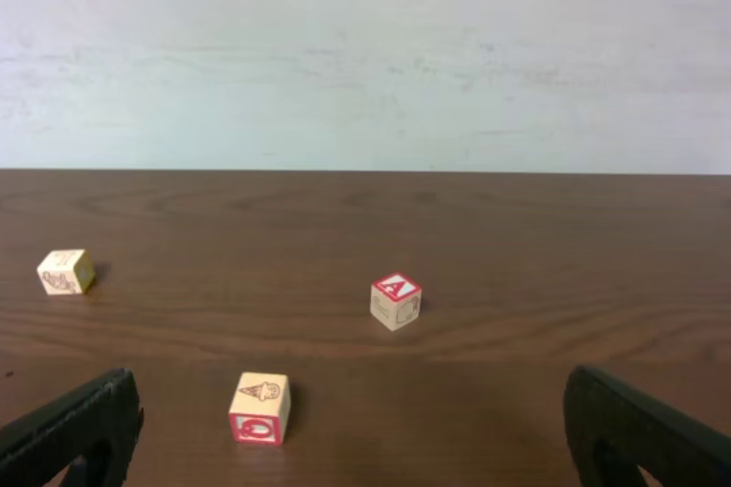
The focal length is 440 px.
TCP approach offset of the block at (260, 406)	0.121 metres
wrist-cam vertical offset from the gripper's centerline to the block at (260, 406)	down 0.123 metres
the block at (260, 406) left/right from fingers	left 0.050 metres
